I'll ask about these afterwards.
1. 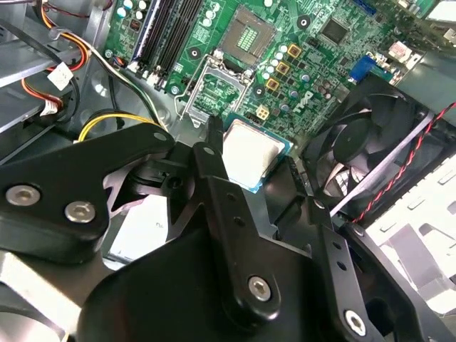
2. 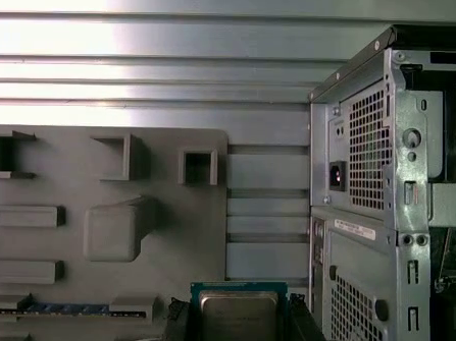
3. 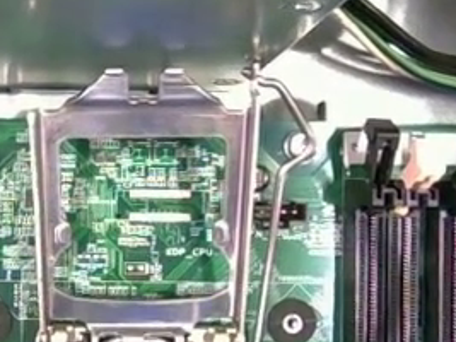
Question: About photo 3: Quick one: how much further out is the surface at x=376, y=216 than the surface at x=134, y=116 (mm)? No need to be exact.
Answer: It's 28 mm farther away.

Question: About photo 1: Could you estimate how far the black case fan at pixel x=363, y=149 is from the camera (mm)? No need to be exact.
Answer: It's 197 mm away.

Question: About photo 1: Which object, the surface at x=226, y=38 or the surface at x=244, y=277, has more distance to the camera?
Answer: The surface at x=226, y=38 is further.

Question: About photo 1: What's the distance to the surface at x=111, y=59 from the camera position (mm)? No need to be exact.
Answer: About 276 mm.

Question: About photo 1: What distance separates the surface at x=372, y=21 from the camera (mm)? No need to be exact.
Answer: Close to 254 mm.

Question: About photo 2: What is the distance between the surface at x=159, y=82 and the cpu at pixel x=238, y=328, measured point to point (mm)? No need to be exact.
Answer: About 263 mm apart.

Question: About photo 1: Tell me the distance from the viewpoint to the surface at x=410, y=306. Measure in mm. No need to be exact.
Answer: Somewhere near 88 mm.

